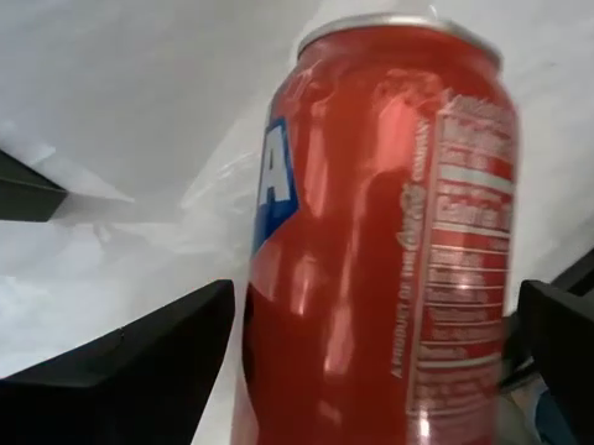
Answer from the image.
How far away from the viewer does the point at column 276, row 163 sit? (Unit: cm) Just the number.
8.7

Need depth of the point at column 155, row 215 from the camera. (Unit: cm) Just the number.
13.7

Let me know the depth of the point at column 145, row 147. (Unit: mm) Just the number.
137

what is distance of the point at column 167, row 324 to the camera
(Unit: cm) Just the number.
8.0

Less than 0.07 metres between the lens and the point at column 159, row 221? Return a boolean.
False

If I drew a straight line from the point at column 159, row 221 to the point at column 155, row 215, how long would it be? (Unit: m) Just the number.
0.002

